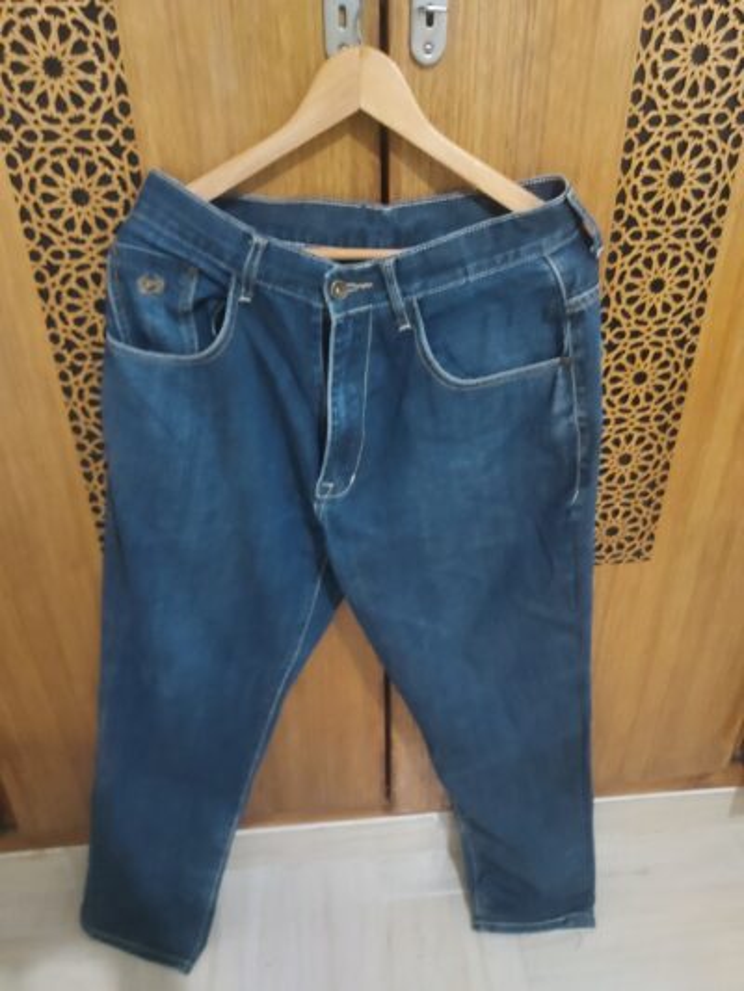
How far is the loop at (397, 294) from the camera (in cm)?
56.6
